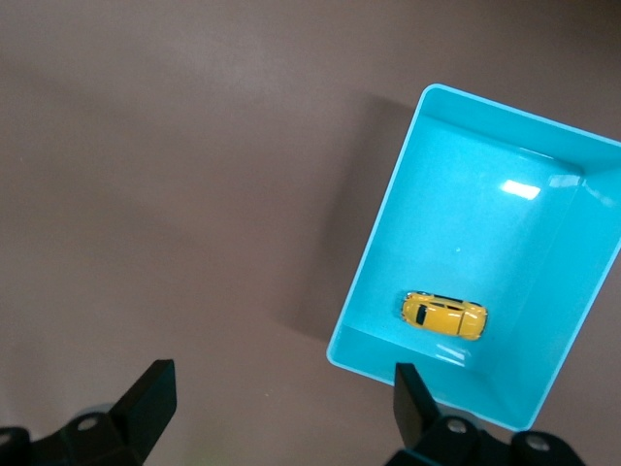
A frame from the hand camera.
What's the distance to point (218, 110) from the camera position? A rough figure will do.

roughly 50 centimetres

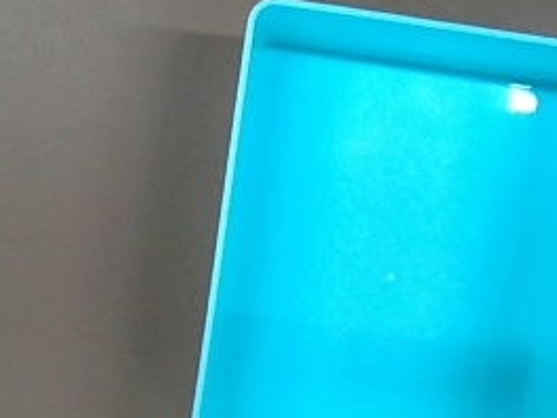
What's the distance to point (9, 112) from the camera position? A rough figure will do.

roughly 54 centimetres

